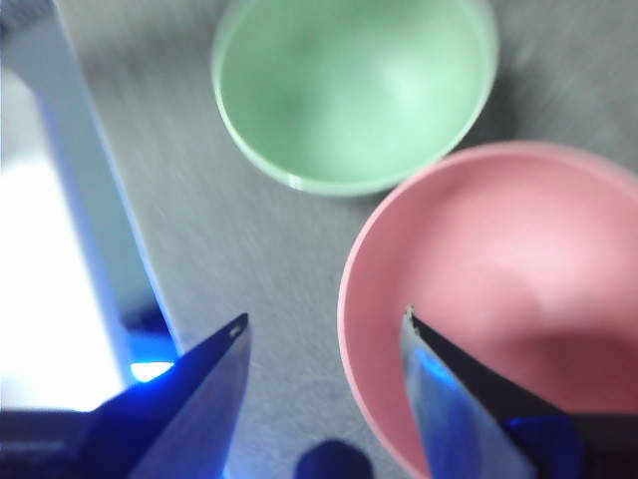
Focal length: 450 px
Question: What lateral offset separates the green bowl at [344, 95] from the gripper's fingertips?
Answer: right by 12 mm

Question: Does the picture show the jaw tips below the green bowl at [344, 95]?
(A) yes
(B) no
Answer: (A) yes

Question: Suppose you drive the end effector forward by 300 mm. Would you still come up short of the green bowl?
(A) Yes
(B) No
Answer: (B) No

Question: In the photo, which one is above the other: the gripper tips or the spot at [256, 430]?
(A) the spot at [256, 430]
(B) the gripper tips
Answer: (B) the gripper tips

